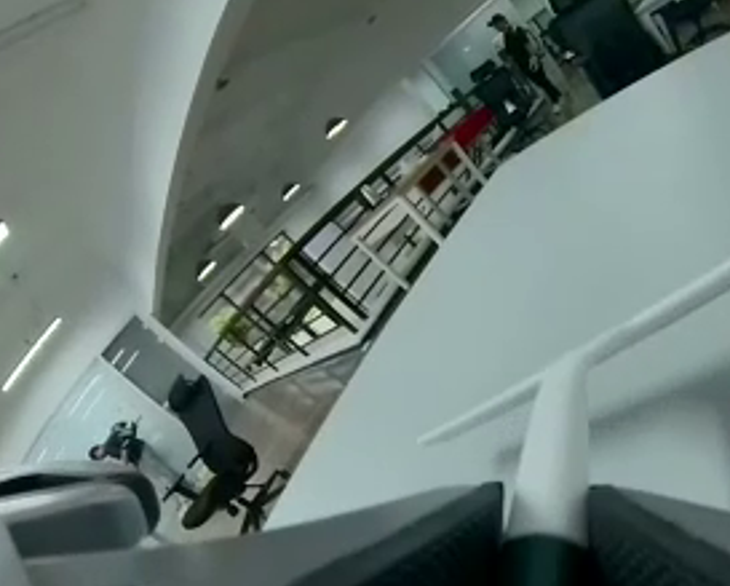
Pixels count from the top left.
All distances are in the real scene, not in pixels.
the spot at pixel column 471, row 33 to the spot at pixel column 233, row 373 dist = 5618 millimeters.
the spot at pixel column 471, row 33 z distance from camera = 4851 millimeters.
depth reading for the spot at pixel column 233, row 373 = 5985 millimeters.
the spot at pixel column 715, row 212 distance from lens = 194 millimeters.
distance camera to the spot at pixel column 672, row 383 = 148 millimeters.
the spot at pixel column 391, row 175 z-depth = 4616 millimeters.
distance to the spot at pixel column 656, row 84 minus distance to the spot at pixel column 728, row 386 = 372 millimeters.
